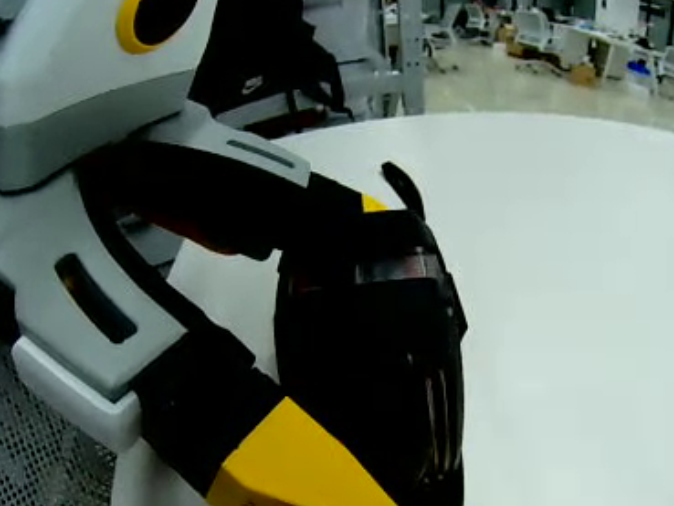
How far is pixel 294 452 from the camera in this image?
0.069 metres

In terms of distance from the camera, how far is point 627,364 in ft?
0.452

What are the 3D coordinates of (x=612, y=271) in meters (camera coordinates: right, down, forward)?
(0.162, 0.002, 0.190)

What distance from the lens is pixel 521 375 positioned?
148mm

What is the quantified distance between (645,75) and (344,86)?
4205 millimetres

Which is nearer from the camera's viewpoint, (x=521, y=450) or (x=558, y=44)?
(x=521, y=450)

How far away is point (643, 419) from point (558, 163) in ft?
0.861

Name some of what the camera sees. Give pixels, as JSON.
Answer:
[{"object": "black tape measure", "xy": [366, 353]}]

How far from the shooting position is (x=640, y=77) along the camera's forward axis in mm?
3042

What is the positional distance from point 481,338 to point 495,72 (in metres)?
3.769

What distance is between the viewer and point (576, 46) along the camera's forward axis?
2954mm

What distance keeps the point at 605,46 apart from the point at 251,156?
4.345 meters

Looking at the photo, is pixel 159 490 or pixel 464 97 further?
pixel 464 97

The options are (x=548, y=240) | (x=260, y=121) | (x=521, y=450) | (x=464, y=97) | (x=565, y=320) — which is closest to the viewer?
(x=521, y=450)

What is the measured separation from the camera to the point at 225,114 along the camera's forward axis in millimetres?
947

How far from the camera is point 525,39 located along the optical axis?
11.019 ft

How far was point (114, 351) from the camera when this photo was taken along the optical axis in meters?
0.068

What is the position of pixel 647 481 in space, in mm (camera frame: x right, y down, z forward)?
(118, 81, 92)
